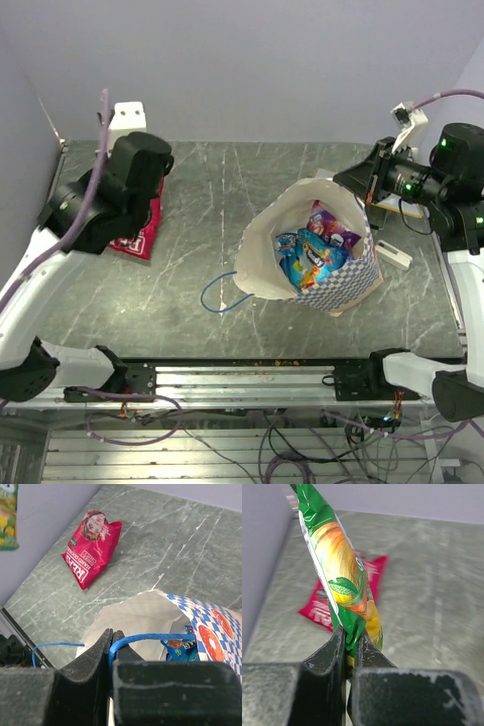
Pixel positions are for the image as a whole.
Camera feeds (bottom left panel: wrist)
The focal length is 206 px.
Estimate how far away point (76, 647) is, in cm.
63.3
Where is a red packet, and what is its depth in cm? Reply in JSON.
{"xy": [91, 545], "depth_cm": 68.1}
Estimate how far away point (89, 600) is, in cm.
68.3
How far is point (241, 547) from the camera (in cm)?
55.7
